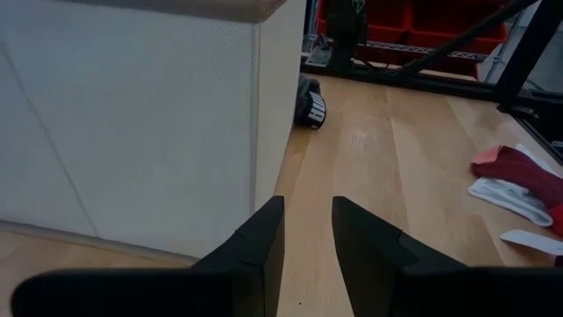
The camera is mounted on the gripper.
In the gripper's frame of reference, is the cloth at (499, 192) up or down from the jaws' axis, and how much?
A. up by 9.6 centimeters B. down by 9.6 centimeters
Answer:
B. down by 9.6 centimeters
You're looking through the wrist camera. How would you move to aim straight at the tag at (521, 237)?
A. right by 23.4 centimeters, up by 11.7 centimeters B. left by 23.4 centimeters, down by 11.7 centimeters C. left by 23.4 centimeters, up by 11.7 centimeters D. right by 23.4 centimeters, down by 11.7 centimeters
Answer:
D. right by 23.4 centimeters, down by 11.7 centimeters
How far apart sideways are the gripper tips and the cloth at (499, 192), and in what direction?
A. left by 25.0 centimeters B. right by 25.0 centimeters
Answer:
B. right by 25.0 centimeters
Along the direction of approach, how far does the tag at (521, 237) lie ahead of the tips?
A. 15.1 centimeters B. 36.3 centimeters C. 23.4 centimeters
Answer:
A. 15.1 centimeters
